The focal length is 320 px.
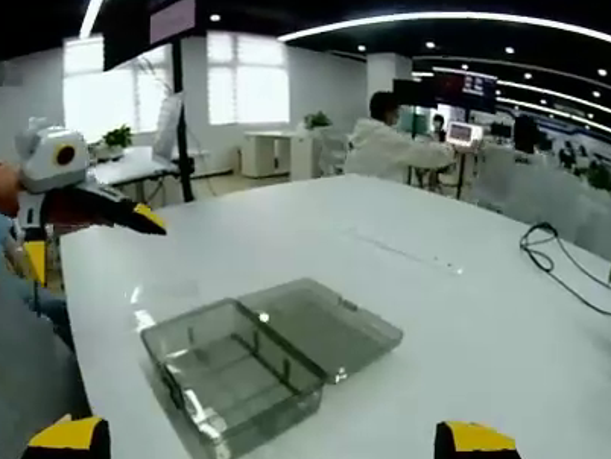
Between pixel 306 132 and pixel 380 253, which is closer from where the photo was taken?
pixel 380 253

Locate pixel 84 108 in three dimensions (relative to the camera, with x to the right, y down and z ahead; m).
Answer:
(-3.260, -2.025, 3.844)

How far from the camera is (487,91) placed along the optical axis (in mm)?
2241

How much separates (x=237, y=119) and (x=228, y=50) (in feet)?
4.27

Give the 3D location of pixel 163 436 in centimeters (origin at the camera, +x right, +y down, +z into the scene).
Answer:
(-12.1, 17.5, 21.4)

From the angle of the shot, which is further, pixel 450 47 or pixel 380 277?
pixel 450 47

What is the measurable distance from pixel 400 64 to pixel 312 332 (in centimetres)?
632.0

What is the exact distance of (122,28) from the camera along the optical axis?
0.89m

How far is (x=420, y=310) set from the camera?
1.384 feet

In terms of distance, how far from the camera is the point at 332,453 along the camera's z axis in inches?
8.45

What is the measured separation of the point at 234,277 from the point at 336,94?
6590 millimetres

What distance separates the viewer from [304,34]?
5156 millimetres

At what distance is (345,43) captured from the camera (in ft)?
18.23

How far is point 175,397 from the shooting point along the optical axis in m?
0.23

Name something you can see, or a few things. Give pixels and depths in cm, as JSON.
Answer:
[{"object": "box", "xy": [259, 351], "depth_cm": 32.3}]

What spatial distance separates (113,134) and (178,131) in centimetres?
246.8

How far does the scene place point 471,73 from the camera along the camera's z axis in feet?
7.49

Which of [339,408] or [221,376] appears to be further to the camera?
[221,376]
